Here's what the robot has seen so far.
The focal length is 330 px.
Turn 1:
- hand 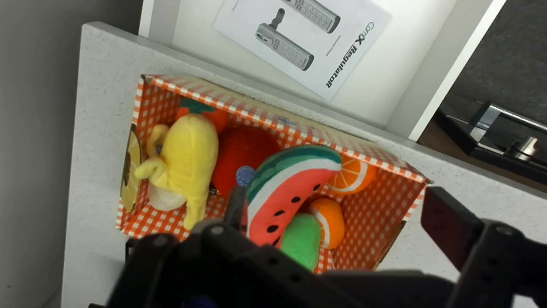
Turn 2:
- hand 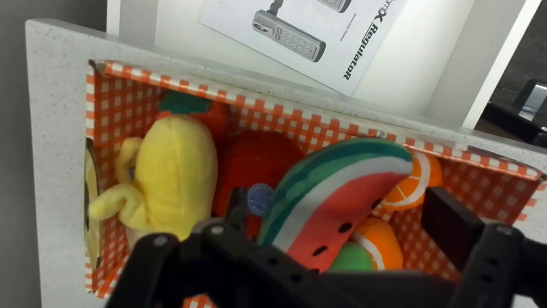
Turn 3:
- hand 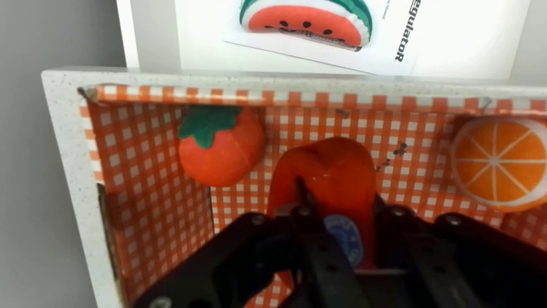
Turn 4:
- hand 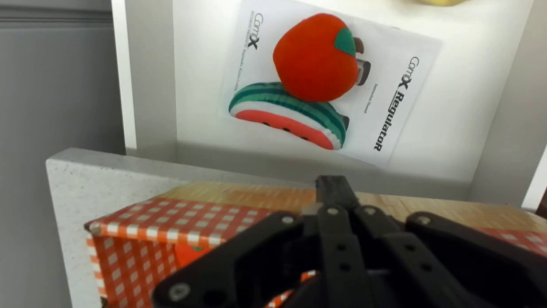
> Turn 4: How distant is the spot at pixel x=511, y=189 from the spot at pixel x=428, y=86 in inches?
about 5.1 in
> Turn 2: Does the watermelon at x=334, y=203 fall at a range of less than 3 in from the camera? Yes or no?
no
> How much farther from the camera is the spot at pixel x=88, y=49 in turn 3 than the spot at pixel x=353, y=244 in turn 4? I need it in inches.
12.0 in
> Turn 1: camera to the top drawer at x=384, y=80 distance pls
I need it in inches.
about 20.0 in
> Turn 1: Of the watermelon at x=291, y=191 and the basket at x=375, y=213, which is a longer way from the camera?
the basket
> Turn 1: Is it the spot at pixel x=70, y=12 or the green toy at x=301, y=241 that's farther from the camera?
the spot at pixel x=70, y=12
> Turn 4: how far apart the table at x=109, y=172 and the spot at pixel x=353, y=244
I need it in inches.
about 9.2 in
